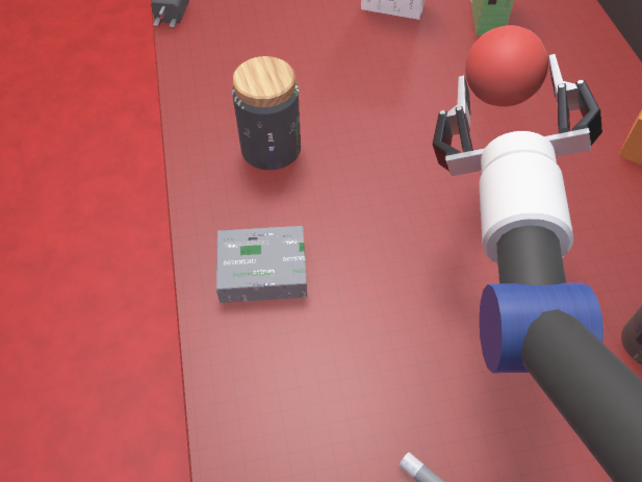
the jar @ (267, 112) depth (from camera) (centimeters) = 66.3
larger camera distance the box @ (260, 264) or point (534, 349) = box @ (260, 264)
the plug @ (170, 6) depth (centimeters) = 86.9
